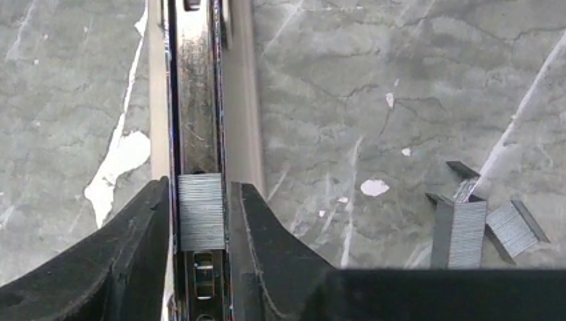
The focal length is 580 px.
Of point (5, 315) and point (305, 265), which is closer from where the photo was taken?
point (5, 315)

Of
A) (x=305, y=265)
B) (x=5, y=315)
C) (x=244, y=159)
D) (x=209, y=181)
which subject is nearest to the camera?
(x=5, y=315)

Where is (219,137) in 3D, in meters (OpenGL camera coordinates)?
(-0.018, 0.006, -0.160)

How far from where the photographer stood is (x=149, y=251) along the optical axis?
12.1 centimetres

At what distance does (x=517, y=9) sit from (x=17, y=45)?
0.165 m

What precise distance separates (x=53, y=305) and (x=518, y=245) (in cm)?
15.7

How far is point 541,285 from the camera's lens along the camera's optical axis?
0.037 m

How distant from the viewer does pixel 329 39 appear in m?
0.189

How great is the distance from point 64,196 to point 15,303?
0.396 feet

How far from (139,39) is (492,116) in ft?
0.384

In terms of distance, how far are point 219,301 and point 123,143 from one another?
0.209ft

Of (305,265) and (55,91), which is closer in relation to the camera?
(305,265)

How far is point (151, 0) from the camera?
7.24 inches

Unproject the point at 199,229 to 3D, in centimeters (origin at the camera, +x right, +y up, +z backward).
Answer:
(-2.3, -1.8, -15.6)

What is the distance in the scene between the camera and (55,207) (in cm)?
18.5

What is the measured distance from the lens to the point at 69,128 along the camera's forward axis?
185 mm

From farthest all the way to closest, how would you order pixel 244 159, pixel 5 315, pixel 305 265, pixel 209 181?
pixel 244 159
pixel 209 181
pixel 305 265
pixel 5 315

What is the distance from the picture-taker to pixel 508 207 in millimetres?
190

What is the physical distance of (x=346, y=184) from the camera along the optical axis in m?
0.189

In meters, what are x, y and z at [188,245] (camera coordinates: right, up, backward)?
(-0.026, -0.023, -0.156)

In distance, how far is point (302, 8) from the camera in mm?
189

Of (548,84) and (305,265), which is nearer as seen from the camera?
(305,265)
